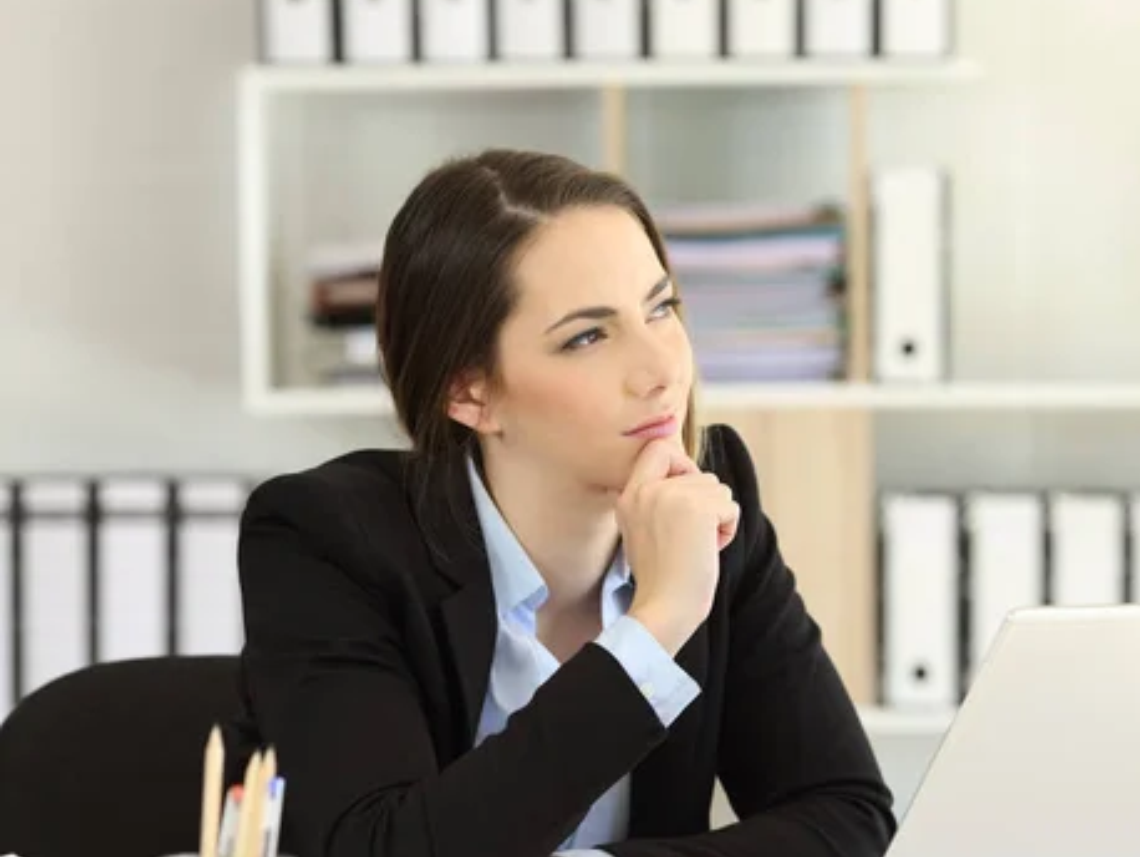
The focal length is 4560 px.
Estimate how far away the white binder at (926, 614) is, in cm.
583.1
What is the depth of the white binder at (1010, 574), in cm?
579.0
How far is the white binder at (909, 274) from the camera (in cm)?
575.0
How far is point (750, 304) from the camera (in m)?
5.768
